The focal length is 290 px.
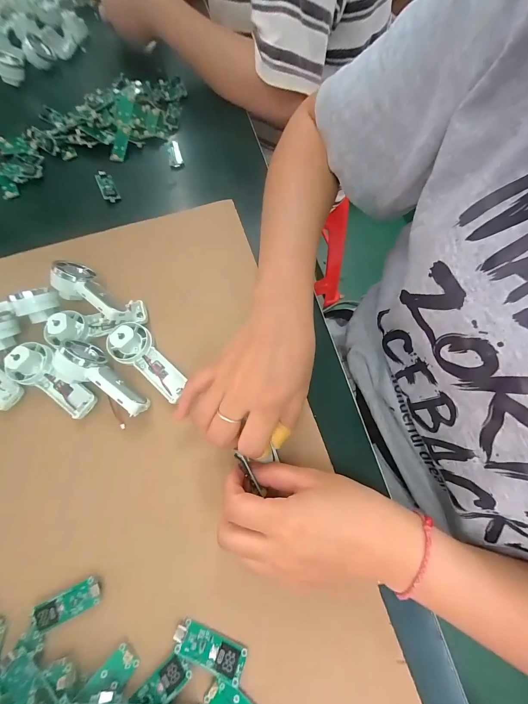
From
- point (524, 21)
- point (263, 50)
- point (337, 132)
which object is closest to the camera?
point (524, 21)

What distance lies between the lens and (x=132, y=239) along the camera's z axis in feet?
1.09

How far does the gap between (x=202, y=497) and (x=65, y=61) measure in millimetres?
693

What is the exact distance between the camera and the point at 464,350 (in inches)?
7.24

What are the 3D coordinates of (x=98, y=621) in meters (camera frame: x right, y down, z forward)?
(-0.119, 0.194, 0.211)

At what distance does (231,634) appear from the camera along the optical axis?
207mm

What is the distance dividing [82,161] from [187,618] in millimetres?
514

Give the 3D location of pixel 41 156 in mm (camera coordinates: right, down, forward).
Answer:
(-293, -258, 387)

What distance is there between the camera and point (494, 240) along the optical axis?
161 mm

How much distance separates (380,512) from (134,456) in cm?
20.0

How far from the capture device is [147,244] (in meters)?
0.33

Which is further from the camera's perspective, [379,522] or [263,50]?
[263,50]

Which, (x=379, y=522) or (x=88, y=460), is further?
(x=88, y=460)

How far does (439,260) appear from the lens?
0.19 metres

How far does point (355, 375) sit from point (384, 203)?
0.570ft

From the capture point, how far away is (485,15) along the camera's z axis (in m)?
0.15

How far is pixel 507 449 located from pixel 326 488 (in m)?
0.11

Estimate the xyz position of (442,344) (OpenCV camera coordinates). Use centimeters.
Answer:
(12.0, -0.5, 19.7)

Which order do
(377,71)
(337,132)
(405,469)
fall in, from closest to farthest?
(377,71)
(337,132)
(405,469)

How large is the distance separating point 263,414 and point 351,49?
552 millimetres

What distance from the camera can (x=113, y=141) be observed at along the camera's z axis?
39.2 cm

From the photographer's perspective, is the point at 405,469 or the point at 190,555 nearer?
the point at 190,555

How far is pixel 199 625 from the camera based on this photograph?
0.21 meters
